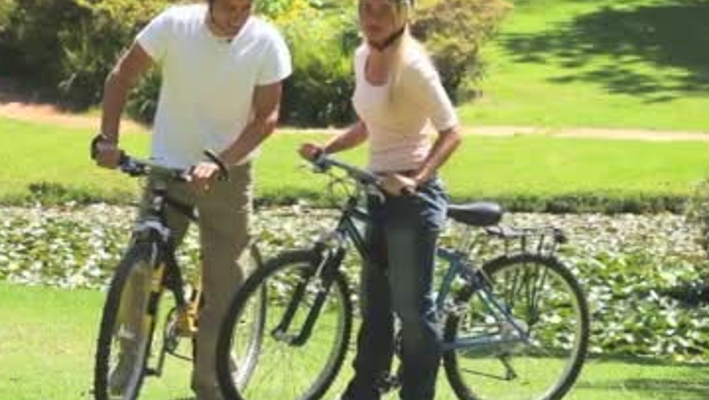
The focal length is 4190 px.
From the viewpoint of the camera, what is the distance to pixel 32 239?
38.6 m

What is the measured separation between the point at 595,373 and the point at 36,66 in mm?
31912

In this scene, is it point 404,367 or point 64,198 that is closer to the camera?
point 404,367

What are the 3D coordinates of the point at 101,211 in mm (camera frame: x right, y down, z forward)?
(-2625, 123, 43546)

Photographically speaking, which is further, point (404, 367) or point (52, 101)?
point (52, 101)

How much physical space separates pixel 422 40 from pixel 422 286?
123 feet

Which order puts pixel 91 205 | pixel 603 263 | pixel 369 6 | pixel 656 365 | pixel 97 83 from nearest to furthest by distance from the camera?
pixel 369 6 < pixel 656 365 < pixel 603 263 < pixel 91 205 < pixel 97 83

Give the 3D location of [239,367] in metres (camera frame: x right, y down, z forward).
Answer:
(-0.51, 0.74, 18.63)

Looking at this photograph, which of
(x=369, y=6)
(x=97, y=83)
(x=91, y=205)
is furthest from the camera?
(x=97, y=83)

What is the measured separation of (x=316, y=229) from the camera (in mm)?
40666

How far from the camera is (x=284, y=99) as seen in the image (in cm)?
5290

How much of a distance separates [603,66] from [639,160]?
15837 mm

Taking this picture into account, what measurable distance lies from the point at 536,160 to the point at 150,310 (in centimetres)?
2888

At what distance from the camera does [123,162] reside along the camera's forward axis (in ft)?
59.6

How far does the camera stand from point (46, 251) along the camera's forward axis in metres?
37.3

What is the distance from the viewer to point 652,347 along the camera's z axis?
30325mm

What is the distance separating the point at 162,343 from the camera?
19779 millimetres

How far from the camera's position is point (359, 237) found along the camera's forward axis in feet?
61.4

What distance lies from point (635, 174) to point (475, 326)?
26.0m

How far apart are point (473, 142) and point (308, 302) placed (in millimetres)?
31109

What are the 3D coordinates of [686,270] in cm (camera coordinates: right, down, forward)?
(284, 61, 3586)

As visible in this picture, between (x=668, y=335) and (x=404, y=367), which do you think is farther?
(x=668, y=335)

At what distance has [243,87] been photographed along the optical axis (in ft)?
60.7
